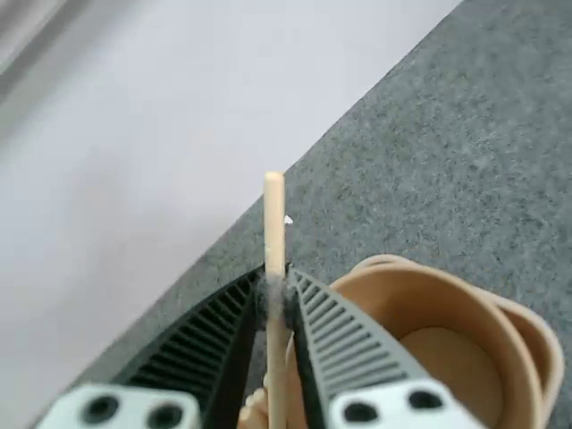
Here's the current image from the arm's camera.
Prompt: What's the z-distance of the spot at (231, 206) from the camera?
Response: About 40.7 centimetres.

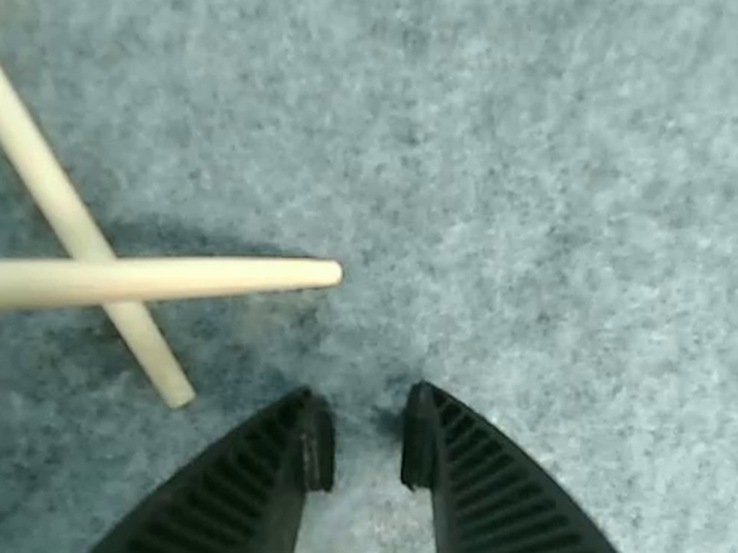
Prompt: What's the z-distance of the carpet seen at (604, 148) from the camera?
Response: About 11.5 centimetres.

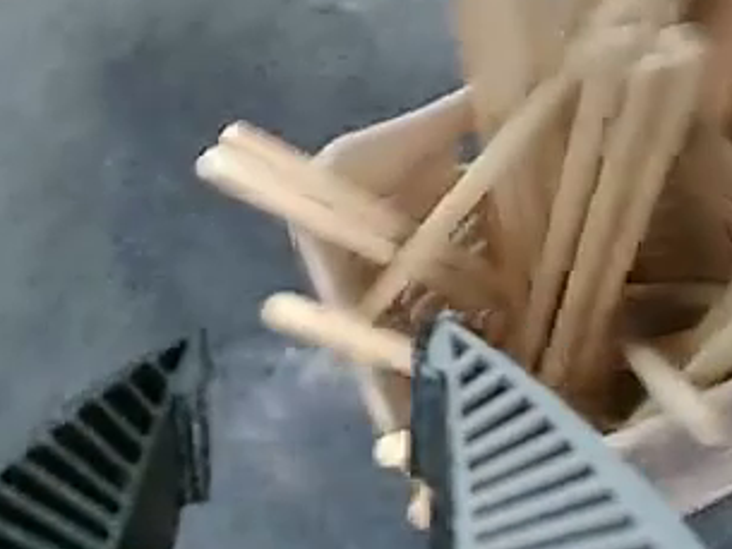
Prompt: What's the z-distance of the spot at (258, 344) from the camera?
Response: About 36.4 centimetres.

